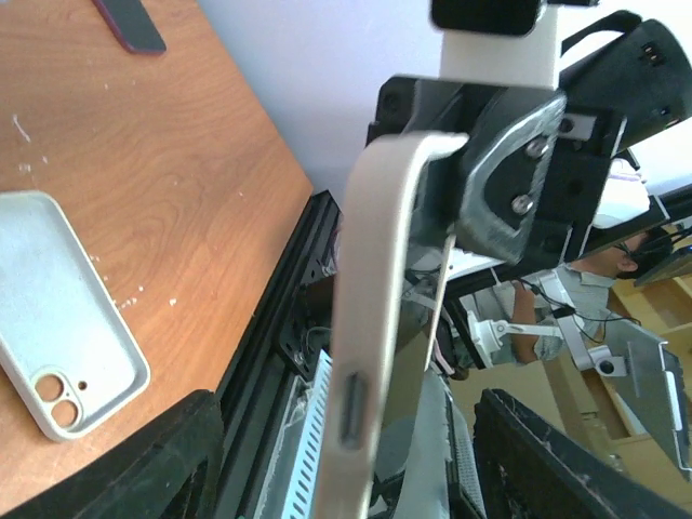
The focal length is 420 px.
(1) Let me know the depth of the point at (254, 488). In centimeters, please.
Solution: Approx. 35.3 cm.
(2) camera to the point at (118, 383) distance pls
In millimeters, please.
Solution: Approx. 285 mm.
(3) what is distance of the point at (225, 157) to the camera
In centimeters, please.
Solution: Approx. 52.6 cm.
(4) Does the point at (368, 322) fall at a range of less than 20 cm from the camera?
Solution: Yep.
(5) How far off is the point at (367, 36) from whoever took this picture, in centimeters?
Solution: Approx. 65.6 cm.
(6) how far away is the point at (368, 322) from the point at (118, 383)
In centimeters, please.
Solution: Approx. 27.0 cm.
